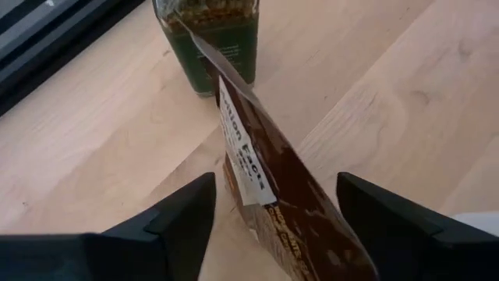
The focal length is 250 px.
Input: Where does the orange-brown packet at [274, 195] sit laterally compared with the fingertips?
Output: Left by 5 millimetres.
